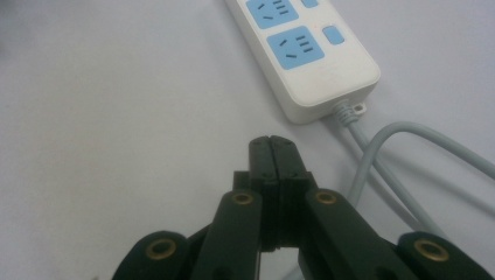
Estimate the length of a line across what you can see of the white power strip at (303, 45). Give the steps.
Physical size ≈ 7.3 cm
Opposite edges: (262, 68), (344, 24)
Size in pixels = sqrt((344 - 262)^2 + (68 - 24)^2) = 93 px
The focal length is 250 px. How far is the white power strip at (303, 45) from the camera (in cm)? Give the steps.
Depth = focal length * physical size / size in pixels = 250 * 7.3 / 93 = 19.6 cm
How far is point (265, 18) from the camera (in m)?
0.201
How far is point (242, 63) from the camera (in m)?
0.221
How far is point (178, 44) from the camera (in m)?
0.230
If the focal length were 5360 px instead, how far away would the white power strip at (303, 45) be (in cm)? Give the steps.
Depth = focal length * physical size / size in pixels = 5360 * 7.3 / 93 = 420.7 cm
